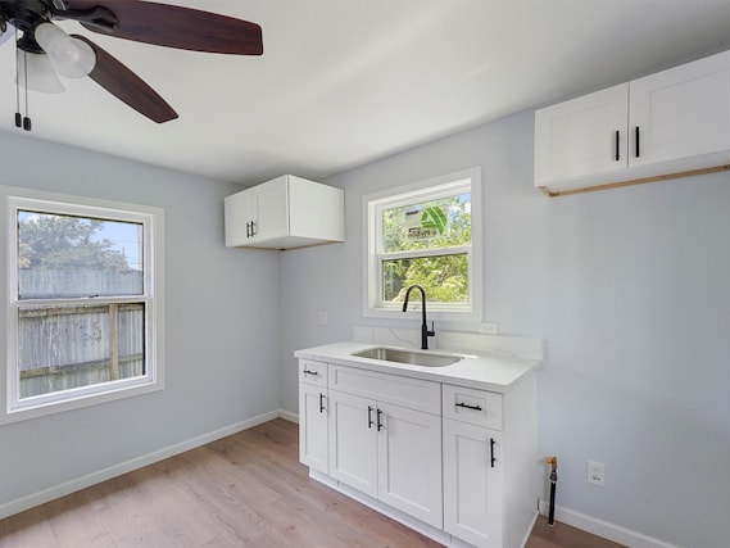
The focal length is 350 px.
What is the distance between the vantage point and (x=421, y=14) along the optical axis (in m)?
1.36

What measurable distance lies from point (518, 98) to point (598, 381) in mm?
1629

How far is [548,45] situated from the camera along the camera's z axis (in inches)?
60.7

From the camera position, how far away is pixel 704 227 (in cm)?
161

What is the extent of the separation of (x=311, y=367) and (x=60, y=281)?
1.86 meters

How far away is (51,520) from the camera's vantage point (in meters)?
2.11

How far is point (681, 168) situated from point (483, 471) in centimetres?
167

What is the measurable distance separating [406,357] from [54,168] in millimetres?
2781

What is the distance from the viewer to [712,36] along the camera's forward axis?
1.50 metres

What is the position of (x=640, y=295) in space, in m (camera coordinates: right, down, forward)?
(1.40, 0.11, 1.76)

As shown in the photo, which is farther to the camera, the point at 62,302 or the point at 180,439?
the point at 180,439

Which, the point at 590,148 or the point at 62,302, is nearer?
the point at 590,148

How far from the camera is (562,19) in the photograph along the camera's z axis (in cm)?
139

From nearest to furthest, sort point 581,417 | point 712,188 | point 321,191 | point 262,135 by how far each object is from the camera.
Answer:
1. point 712,188
2. point 581,417
3. point 262,135
4. point 321,191

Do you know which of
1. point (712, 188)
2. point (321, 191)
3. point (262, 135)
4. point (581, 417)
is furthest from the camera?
point (321, 191)

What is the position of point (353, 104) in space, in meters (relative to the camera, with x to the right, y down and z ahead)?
(-0.07, -0.98, 2.03)

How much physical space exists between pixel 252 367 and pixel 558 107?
327cm

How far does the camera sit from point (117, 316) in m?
2.76

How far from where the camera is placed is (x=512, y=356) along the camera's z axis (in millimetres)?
2153

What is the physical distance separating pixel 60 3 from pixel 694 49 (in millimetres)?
2442

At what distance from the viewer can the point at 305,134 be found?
7.93 ft

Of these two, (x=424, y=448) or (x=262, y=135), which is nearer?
(x=424, y=448)

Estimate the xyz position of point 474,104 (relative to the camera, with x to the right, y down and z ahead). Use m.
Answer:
(0.64, -0.99, 2.04)
